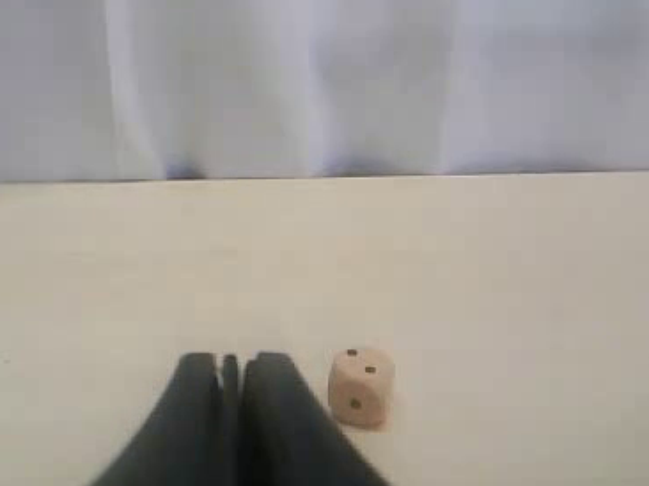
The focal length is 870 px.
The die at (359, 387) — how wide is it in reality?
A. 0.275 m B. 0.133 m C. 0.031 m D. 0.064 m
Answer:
C.
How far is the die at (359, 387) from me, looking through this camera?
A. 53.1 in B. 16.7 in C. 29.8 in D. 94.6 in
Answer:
B.
